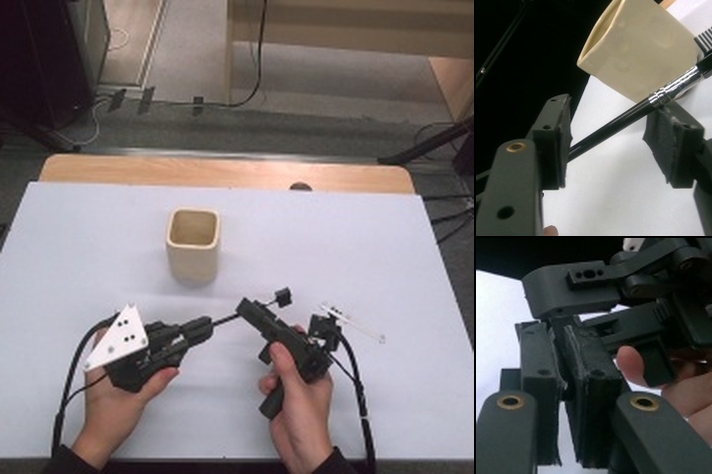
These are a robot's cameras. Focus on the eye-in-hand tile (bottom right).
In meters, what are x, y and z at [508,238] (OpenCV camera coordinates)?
(-0.325, -0.448, 1.198)

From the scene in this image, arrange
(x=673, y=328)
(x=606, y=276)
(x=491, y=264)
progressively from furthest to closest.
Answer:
(x=491, y=264), (x=673, y=328), (x=606, y=276)

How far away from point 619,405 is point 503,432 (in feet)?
0.091

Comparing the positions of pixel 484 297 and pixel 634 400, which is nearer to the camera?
pixel 634 400

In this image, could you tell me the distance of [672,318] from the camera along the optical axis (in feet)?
0.652

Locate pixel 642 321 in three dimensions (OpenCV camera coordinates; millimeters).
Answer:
(28, -21, 209)

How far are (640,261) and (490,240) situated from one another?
122.7 cm

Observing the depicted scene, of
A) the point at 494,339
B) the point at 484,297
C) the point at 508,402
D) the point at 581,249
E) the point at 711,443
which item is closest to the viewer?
the point at 508,402

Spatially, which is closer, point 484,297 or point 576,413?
point 576,413

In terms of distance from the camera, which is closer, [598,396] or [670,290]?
[598,396]

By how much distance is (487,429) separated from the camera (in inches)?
2.48

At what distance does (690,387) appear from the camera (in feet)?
0.606

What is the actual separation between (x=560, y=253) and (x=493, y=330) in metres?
0.831

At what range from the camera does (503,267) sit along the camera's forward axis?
125.0 cm

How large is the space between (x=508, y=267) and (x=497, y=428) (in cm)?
127.4

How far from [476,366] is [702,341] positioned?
0.729 ft

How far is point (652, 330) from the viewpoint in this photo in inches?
8.05

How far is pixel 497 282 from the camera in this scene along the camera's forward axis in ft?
1.778

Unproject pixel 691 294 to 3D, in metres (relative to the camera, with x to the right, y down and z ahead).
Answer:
(0.047, -0.031, 0.174)

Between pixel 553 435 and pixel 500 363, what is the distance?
255 millimetres

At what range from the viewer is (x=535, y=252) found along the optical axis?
3.878ft

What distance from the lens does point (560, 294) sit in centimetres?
12.9

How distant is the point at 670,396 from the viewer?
195 mm
